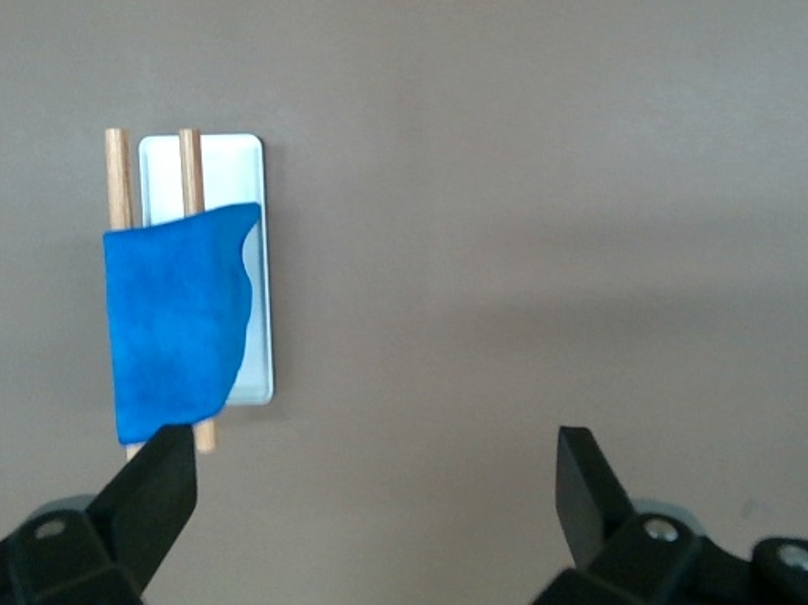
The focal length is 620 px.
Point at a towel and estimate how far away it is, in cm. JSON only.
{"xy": [173, 319], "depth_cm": 43.5}
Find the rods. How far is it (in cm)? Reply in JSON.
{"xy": [115, 167], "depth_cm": 41.4}
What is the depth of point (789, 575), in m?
0.092
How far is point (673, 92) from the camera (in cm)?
55.8
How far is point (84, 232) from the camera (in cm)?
55.2
